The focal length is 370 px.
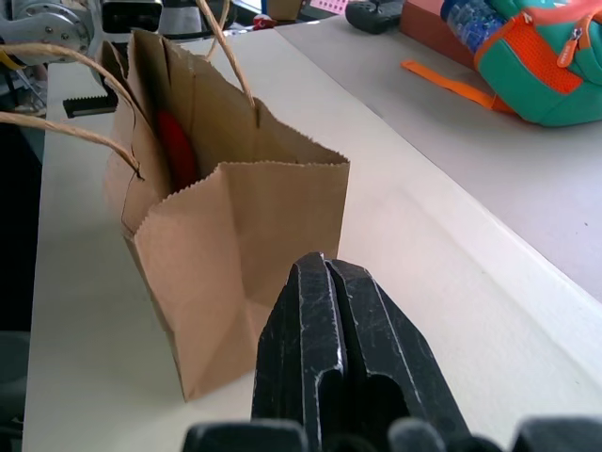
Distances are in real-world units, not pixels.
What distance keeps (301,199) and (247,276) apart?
4.7cm

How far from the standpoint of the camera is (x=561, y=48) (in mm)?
375

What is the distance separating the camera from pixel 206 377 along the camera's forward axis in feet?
0.657

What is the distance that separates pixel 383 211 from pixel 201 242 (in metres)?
0.209

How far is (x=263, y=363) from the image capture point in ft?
0.208

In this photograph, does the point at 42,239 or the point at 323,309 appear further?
the point at 42,239

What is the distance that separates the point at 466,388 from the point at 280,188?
0.166m

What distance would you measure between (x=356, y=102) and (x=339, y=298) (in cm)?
43.8

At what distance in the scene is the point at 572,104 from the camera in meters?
0.398

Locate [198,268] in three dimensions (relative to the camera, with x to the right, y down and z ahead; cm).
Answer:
(-4.1, 1.8, 15.7)

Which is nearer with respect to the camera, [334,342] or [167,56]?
[334,342]

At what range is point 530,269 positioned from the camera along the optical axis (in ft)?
0.899

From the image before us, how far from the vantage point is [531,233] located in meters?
0.299

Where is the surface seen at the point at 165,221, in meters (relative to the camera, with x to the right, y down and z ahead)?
(-0.048, -0.001, 0.136)

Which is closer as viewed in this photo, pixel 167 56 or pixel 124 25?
pixel 167 56

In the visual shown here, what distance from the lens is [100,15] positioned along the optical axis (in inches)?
11.75

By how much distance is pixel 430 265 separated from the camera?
0.935ft
